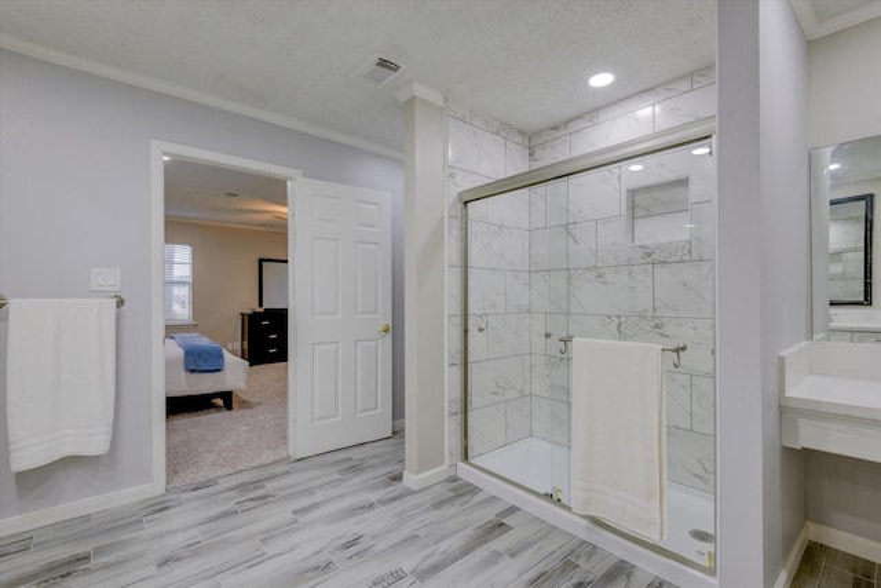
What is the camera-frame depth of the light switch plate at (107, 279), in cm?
233.4
